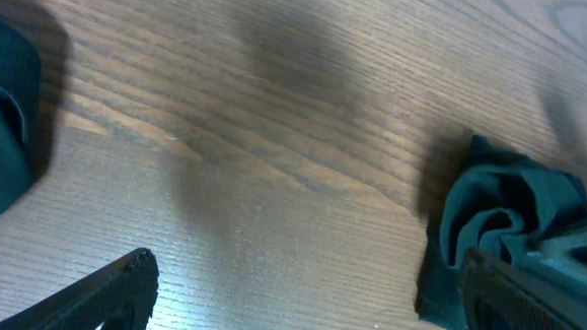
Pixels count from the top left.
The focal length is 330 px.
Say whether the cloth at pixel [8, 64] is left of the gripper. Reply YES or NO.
YES

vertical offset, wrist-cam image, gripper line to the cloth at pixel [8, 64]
0.04 metres up in the wrist view.

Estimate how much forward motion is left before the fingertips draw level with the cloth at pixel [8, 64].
Still 0.09 metres.

